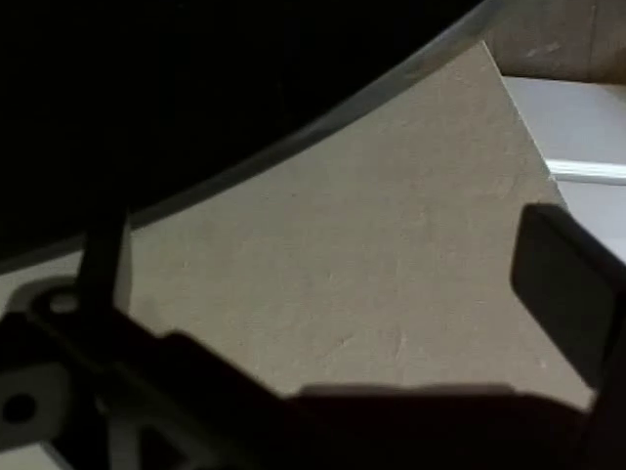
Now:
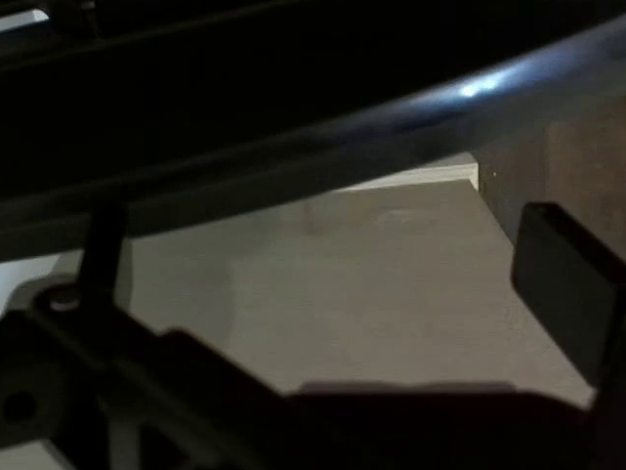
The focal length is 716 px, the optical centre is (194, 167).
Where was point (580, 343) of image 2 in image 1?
on the gripper
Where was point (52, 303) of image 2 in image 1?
on the gripper
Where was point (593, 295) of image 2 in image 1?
on the gripper
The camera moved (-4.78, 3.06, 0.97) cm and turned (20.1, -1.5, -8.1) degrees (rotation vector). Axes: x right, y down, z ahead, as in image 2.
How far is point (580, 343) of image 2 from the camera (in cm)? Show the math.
Match in image 1: it moves with the camera, so can't triangulate
Estimated depth: about 13.5 cm
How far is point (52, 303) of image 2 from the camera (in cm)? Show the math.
Match in image 1: it moves with the camera, so can't triangulate
Estimated depth: about 11.4 cm
